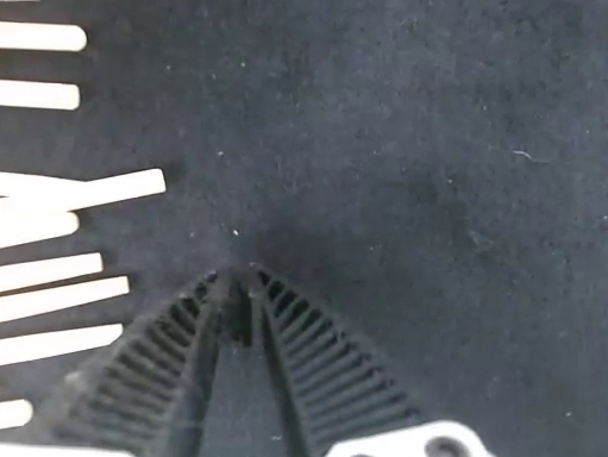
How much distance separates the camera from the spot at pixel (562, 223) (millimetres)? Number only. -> 154
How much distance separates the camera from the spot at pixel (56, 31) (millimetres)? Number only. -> 129
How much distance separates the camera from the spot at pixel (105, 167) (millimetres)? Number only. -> 132
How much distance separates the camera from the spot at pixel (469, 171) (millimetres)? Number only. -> 149
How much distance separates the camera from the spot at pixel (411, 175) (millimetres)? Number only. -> 146
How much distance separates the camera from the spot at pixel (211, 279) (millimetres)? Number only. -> 126
